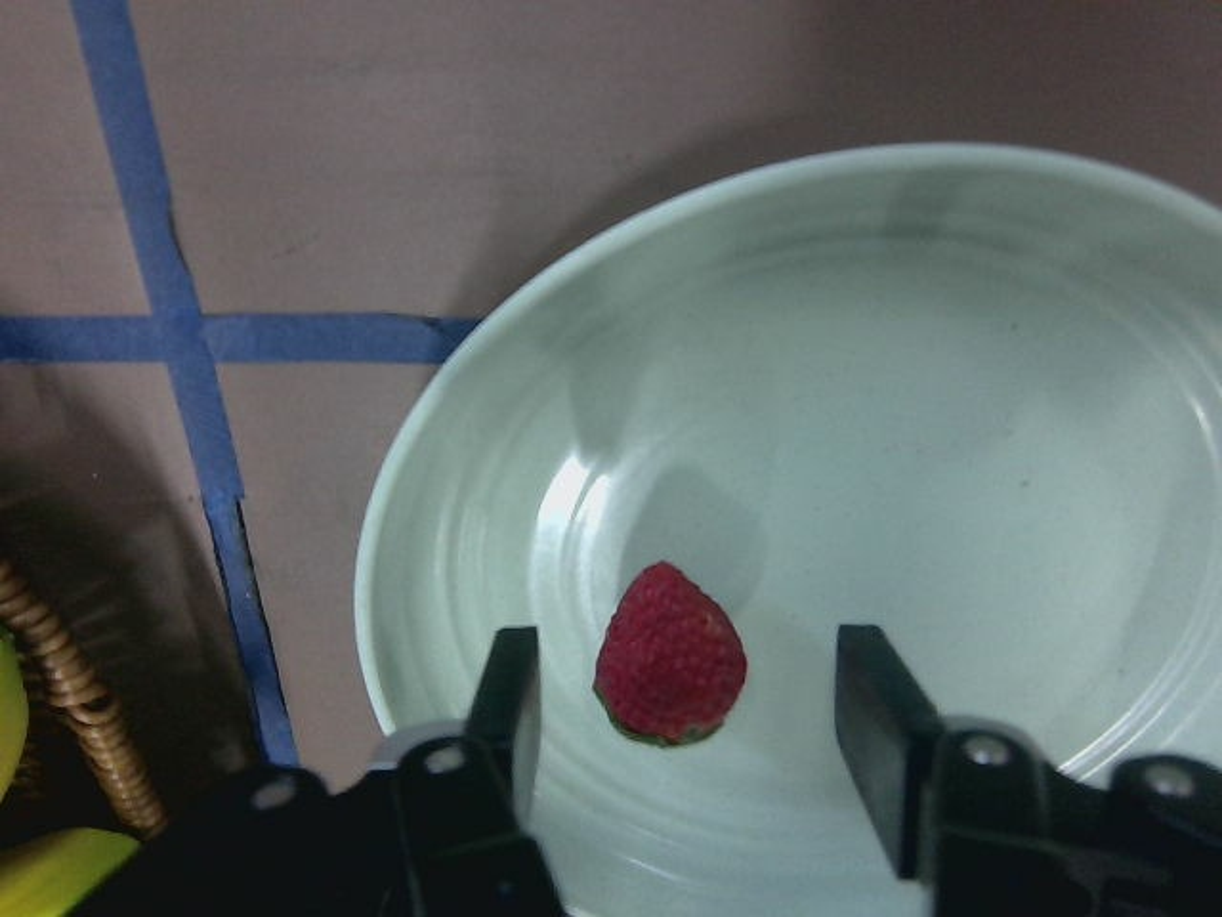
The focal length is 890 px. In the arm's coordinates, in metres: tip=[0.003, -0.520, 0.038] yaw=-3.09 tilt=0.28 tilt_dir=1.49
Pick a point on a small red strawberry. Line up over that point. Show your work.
Small red strawberry: pixel (673, 663)
Spot straight below the gripper: (689, 622)
Error right in the image ~ -0.003 m
Error up in the image ~ -0.007 m
Image right, in the arm's axes = (cos(yaw), sin(yaw)) = (cos(-3.09), sin(-3.09)) = (-0.999, -0.052)
Image up, in the arm's axes = (-sin(yaw), cos(yaw)) = (0.052, -0.999)
Move = error right * image right + error up * image up = -0.003 * (-0.999, -0.052) + (-0.007) * (0.052, -0.999) = (0.003, 0.007) m
Target = tip + move = (0.003, -0.520) + (0.003, 0.007) = (0.006, -0.513) m
Distance to move = sqrt(0.003**2 + 0.007**2) = 0.008 m
Lined up before the move (within 0.02 m)? 0.008 < 0.02, so yes
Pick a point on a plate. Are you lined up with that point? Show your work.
Plate: pixel (892, 386)
Spot straight below the gripper: (689, 622)
Error right in the image ~ 0.038 m
Error up in the image ~ 0.041 m
Image right, in the arm's axes = (cos(yaw), sin(yaw)) = (cos(-3.09), sin(-3.09)) = (-0.999, -0.052)
Image up, in the arm's axes = (-sin(yaw), cos(yaw)) = (0.052, -0.999)
Move = error right * image right + error up * image up = 0.038 * (-0.999, -0.052) + 0.041 * (0.052, -0.999) = (-0.036, -0.043) m
Target = tip + move = (0.003, -0.520) + (-0.036, -0.043) = (-0.033, -0.563) m
Distance to move = sqrt((-0.036)**2 + (-0.043)**2) = 0.056 m
Lined up (within 0.02 m)? 0.056 >= 0.02, so no
